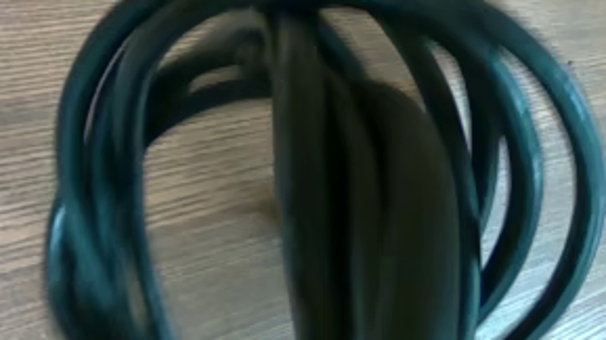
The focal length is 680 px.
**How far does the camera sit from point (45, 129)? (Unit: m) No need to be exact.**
approximately 0.26 metres

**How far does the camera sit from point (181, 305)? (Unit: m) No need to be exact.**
approximately 0.30 metres

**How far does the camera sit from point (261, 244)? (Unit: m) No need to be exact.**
approximately 0.31 metres

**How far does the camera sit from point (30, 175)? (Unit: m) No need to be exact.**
approximately 0.26 metres

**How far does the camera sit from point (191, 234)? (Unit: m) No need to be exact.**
approximately 0.29 metres

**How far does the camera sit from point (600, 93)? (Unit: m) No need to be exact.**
approximately 0.41 metres

